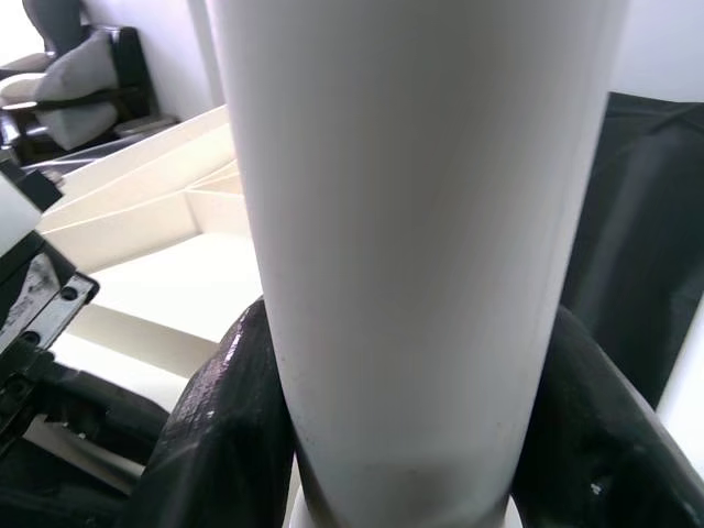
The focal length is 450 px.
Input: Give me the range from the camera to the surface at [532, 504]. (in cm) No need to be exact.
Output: It's roughly 6 cm from the lens.
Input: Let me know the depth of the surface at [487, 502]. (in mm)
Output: Looks like 62 mm.
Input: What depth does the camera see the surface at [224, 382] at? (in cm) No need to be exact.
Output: About 6 cm.
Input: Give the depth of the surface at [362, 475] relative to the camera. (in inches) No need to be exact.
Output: The camera is 2 in from the surface at [362, 475].
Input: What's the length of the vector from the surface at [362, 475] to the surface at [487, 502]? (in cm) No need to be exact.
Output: It's about 2 cm.
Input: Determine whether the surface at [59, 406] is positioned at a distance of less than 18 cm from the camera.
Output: yes
